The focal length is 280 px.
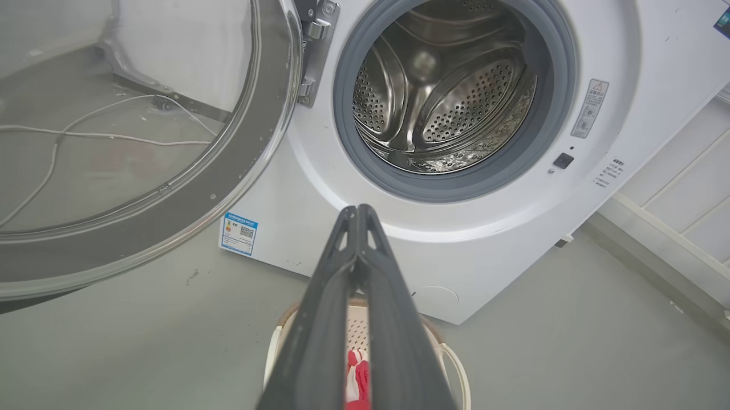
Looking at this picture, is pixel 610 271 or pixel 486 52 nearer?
pixel 486 52

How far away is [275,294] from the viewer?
1.990 ft

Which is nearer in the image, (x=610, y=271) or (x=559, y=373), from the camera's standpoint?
(x=559, y=373)

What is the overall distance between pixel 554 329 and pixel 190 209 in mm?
1016

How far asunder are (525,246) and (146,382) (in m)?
0.68

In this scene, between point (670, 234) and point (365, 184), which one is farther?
point (670, 234)

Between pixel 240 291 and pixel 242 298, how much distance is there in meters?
0.02

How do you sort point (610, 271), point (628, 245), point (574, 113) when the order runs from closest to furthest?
point (574, 113) < point (610, 271) < point (628, 245)

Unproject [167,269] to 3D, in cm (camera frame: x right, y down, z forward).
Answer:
(-40.3, 15.0, 57.1)

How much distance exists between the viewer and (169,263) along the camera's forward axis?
579 millimetres

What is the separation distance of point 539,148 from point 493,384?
549 millimetres

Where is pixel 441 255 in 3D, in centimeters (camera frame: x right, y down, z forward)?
(15.5, 11.5, 55.4)

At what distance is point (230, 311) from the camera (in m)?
0.55

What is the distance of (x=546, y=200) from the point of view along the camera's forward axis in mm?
469

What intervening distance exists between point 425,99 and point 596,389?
907mm

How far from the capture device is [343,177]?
0.49m

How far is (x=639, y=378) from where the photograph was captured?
788 millimetres

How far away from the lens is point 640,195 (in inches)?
56.72

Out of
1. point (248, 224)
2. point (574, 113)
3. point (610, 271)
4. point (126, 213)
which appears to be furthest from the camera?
point (610, 271)

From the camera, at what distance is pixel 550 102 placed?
0.39 meters

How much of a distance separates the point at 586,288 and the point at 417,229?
97.0cm

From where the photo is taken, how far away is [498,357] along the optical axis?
2.267 feet

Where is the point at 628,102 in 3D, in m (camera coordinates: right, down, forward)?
(0.359, -0.128, 0.362)
